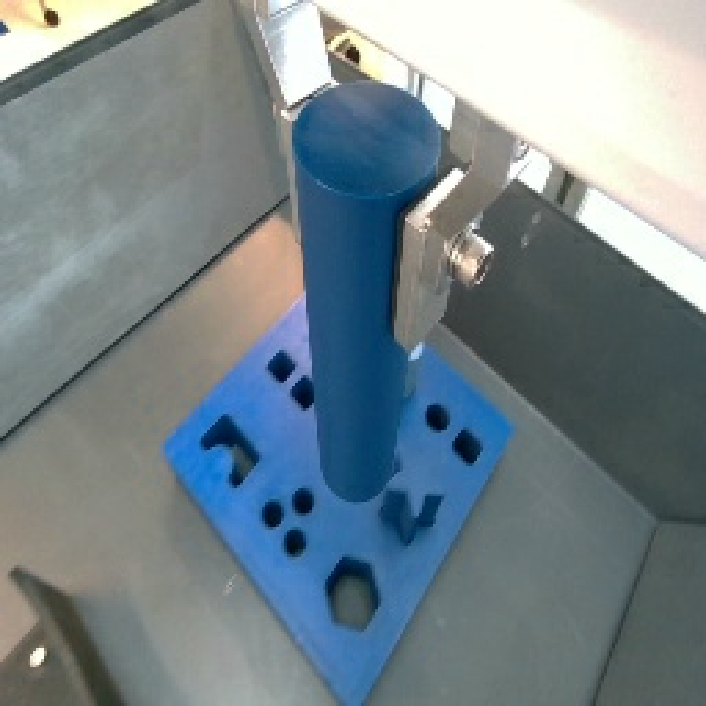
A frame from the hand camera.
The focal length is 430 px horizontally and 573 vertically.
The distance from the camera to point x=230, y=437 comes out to 42.3 centimeters.
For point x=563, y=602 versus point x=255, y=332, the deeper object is point x=255, y=332.
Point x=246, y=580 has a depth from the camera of 38.3 centimeters.
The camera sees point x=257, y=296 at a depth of 52.1 centimeters.
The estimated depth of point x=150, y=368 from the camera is 47.5 centimeters.
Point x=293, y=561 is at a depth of 34.3 centimeters.
